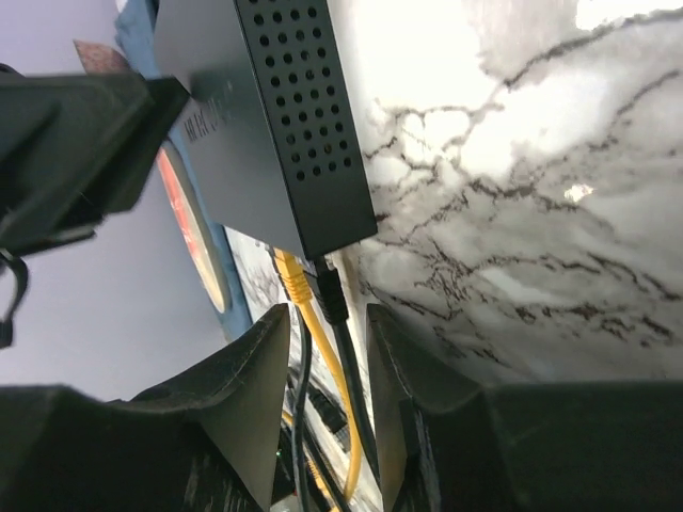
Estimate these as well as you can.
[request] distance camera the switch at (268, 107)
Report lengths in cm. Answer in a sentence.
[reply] The range from the camera to the switch at (268, 107) is 11 centimeters.
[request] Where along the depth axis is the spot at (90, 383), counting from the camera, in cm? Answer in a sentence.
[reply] From the lens, the spot at (90, 383) is about 64 centimeters away.
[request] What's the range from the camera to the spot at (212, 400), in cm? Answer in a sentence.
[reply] From the lens, the spot at (212, 400) is about 7 centimeters away.
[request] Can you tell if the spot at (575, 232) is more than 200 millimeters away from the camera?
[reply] Nope.
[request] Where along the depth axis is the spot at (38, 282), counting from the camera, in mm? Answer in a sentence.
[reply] The depth of the spot at (38, 282) is 568 millimeters.
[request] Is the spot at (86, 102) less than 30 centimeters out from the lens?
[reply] Yep.
